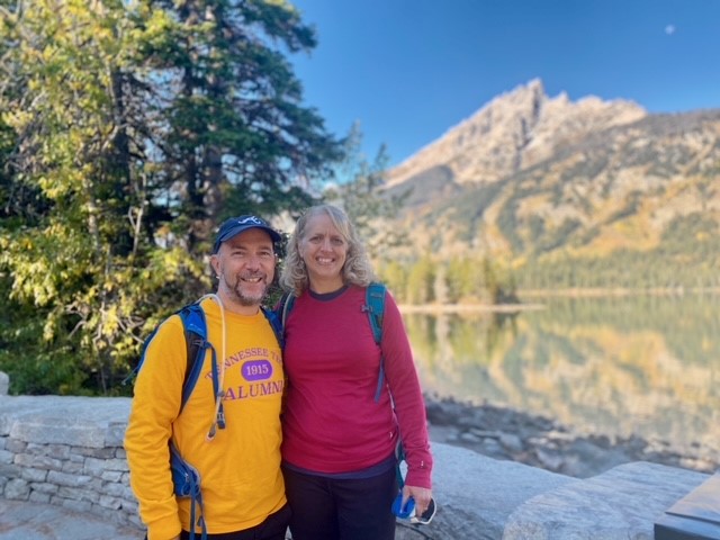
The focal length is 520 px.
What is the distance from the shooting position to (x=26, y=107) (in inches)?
293

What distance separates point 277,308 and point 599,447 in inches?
519

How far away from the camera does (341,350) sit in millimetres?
1723

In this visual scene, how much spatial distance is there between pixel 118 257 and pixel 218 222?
151 cm

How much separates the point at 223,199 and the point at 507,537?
24.5 feet

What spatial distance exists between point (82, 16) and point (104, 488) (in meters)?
6.45

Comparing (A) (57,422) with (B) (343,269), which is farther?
(A) (57,422)

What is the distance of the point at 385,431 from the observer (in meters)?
1.79

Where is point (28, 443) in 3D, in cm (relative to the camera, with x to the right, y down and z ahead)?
(-228, 120, 357)

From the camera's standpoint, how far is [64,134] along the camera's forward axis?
670 cm

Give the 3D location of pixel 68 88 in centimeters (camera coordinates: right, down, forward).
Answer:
(-390, -243, 692)

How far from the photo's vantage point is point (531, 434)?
13531mm

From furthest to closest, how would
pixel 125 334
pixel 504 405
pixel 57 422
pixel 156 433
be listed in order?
pixel 504 405 > pixel 125 334 > pixel 57 422 > pixel 156 433

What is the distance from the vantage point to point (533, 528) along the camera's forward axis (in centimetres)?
150

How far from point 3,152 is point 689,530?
8663mm

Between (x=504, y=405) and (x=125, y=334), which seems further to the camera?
(x=504, y=405)

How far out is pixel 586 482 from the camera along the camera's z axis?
1.90 m

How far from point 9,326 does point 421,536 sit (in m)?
6.78

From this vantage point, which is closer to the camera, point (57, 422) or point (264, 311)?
point (264, 311)

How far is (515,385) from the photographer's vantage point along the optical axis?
68.1 feet

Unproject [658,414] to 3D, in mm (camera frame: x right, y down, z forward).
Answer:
(9506, 4601, 16484)

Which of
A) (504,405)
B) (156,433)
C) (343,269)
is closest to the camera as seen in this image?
(156,433)

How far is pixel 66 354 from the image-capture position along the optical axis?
712 centimetres
